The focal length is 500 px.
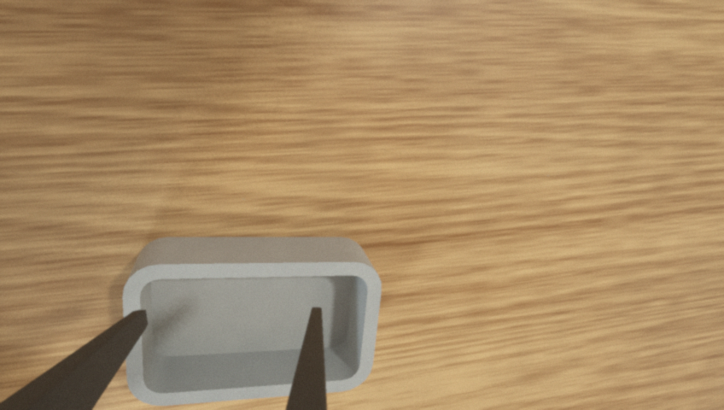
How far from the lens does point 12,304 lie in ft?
0.790

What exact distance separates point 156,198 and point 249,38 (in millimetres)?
89

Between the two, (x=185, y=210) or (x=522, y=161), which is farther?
(x=522, y=161)

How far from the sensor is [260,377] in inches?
10.08

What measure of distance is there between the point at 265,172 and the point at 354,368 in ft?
0.371

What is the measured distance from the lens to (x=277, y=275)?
23.3cm

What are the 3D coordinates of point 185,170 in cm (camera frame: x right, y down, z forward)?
(-8.6, -1.7, 24.1)

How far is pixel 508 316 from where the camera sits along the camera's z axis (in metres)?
0.315

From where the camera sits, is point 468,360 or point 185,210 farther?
point 468,360

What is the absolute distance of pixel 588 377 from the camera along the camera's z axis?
0.349 metres

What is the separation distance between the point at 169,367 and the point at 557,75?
25.9 cm

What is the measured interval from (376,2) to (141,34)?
0.355 feet

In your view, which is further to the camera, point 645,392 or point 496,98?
point 645,392

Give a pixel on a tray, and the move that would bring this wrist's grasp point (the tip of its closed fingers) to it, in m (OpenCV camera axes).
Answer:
(248,315), offset (-0.023, 0.027, 0.122)

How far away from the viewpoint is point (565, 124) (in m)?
0.283

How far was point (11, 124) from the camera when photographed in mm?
217

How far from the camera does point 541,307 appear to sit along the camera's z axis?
32.0 cm

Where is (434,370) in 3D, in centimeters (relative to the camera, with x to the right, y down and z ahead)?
(4.6, 10.5, 31.4)
